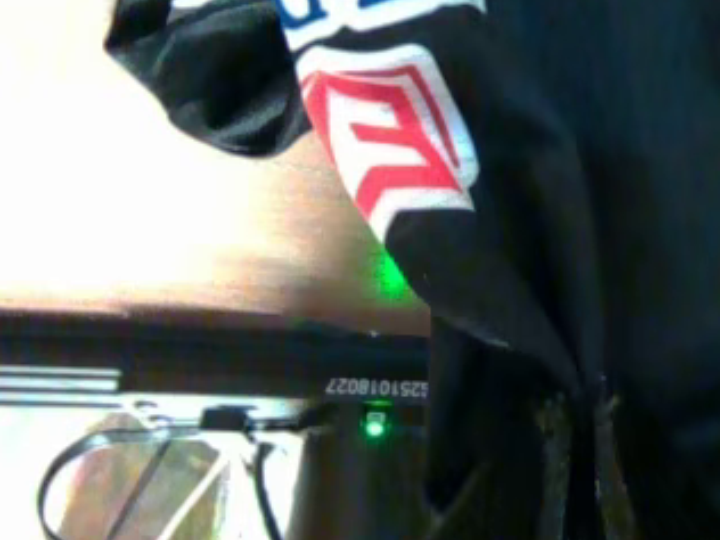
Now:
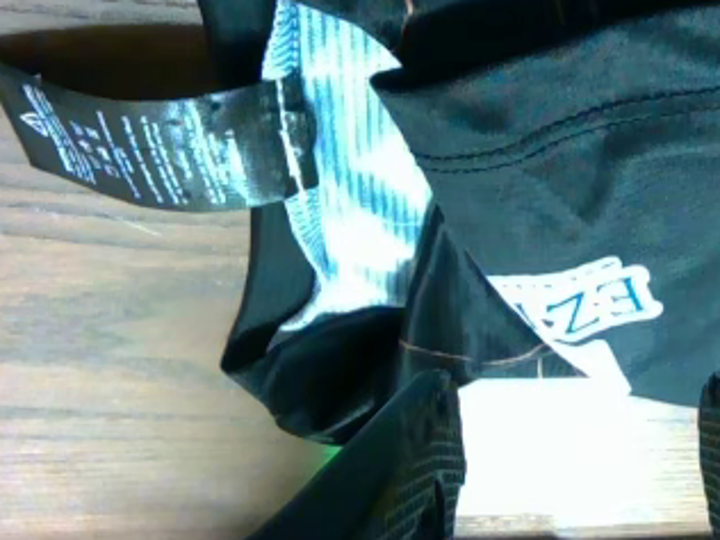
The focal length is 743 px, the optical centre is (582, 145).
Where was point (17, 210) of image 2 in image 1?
out of view
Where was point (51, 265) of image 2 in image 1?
out of view
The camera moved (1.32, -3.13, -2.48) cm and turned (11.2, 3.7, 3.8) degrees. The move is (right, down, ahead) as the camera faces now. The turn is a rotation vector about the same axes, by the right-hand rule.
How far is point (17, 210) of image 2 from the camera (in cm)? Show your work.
Match in image 1: out of view, so can't triangulate
Depth by eye ≈ 15.6 cm
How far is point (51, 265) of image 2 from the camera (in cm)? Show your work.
Match in image 1: out of view, so can't triangulate
Depth by eye ≈ 16.8 cm
